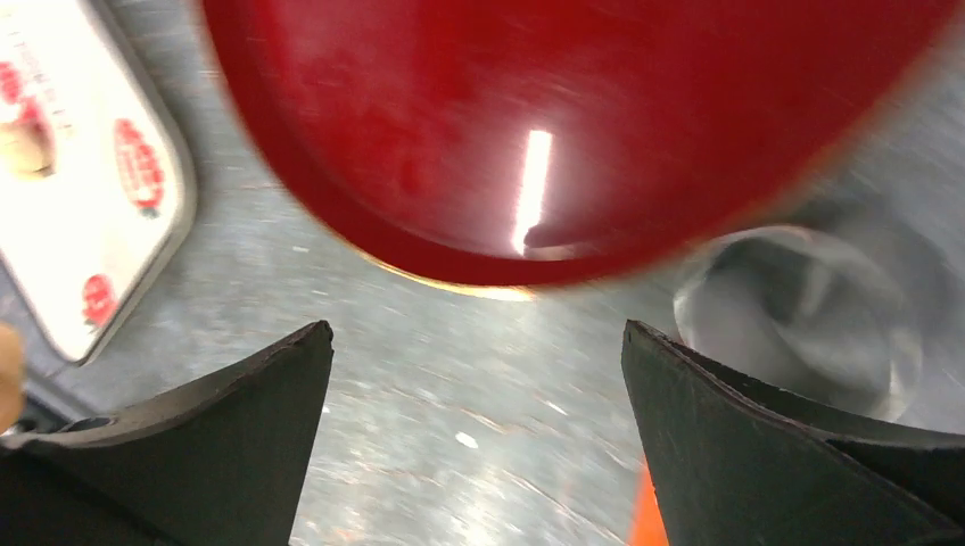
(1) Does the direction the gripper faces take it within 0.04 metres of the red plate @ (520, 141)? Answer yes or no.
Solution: yes
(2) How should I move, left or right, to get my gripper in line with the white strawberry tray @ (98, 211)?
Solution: left
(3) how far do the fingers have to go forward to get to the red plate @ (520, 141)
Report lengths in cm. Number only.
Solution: 8
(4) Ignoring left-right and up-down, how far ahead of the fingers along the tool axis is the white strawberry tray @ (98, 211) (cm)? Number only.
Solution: 18
